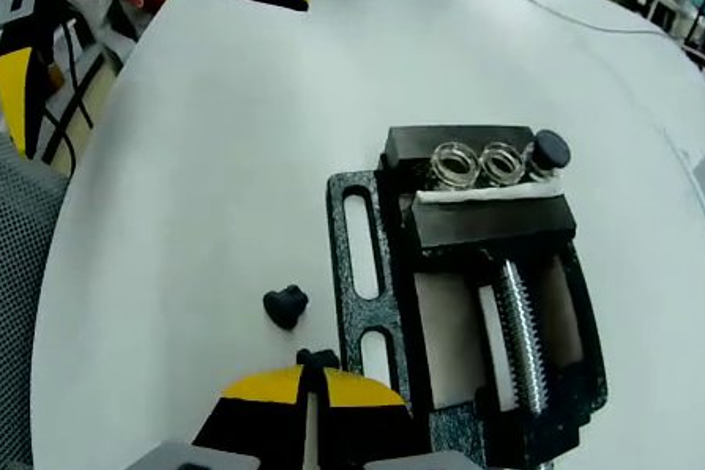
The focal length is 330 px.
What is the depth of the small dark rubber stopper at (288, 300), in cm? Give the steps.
True size ≈ 1.8 cm
Endpoints: (271, 318), (300, 289)
Size in pixels = √((300 - 271)² + (318 - 289)²) = 41 px
Distance from the camera = focal length · true size / size in pixels = 330 · 1.8 / 41 = 14.5 cm
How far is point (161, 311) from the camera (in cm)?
15.1
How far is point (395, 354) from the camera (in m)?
0.130
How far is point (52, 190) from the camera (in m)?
0.200
